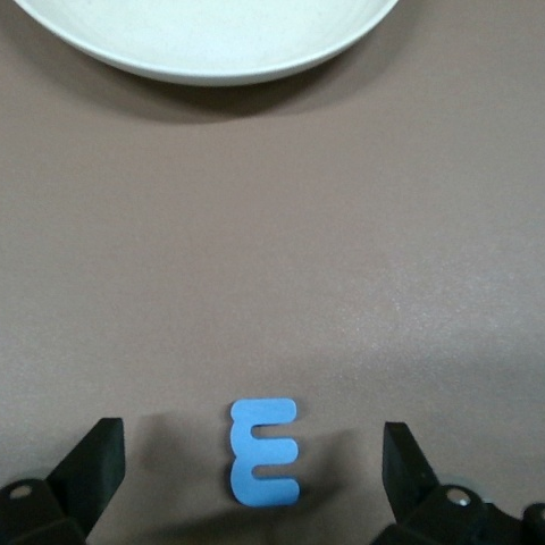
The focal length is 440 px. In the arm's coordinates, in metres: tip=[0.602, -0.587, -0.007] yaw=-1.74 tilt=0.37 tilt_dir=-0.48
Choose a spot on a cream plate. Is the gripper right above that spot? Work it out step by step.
Cream plate: at (195, 42)
Spot straight below the gripper: (254, 443)
Gap right in the image ≈ -0.027 m
Gap up in the image ≈ 0.174 m
Image right, in the arm's axes = (cos(yaw), sin(yaw)) = (cos(-1.74), sin(-1.74)) = (-0.168, -0.986)
Image up, in the arm's axes = (-sin(yaw), cos(yaw)) = (0.986, -0.168)
Move = gap right × image right + gap up × image up = -0.027 × (-0.168, -0.986) + 0.174 × (0.986, -0.168) = (0.176, -0.003) m
Target = tip + move = (0.602, -0.587) + (0.176, -0.003) = (0.778, -0.590) m
Distance to move = √(0.176² + (-0.003)²) = 0.176 m
Lined up (within 0.02 m)? 0.176 ≥ 0.02, so no
